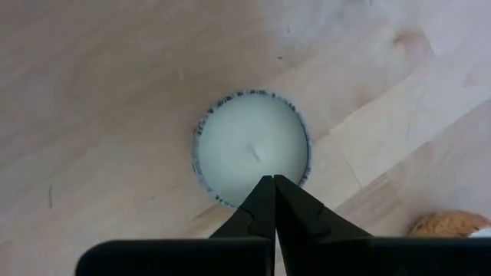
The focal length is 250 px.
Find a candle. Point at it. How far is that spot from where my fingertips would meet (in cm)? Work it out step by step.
Where the fingertips would meet: at (270, 184), depth ≈ 11.0 cm
Candle: at (251, 146), depth ≈ 14.1 cm
Forward = object depth − fingertip depth = 14.1 − 11.0 = 3.1 cm
Right of the fingertips ≈ -0.8 cm
Down from the fingertips ≈ -1.6 cm
Total distance = √(forward² + right² + down²) = √(3.1² + (-0.8)² + (-1.6)²) = 3.6 cm
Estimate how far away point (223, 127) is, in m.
0.139
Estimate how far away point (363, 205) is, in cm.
16.5
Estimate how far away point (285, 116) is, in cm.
14.4
